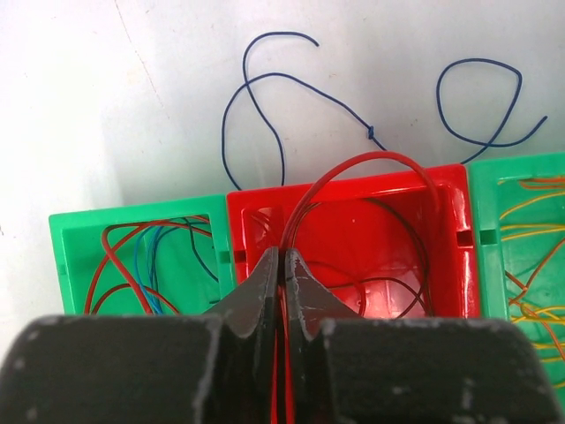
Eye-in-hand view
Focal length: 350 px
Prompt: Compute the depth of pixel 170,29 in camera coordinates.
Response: about 10.7 inches

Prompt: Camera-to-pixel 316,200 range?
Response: about 7.0 inches

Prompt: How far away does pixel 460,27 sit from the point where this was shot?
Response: about 8.8 inches

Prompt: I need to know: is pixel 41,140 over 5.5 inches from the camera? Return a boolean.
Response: true

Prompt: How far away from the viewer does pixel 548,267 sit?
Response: about 8.7 inches

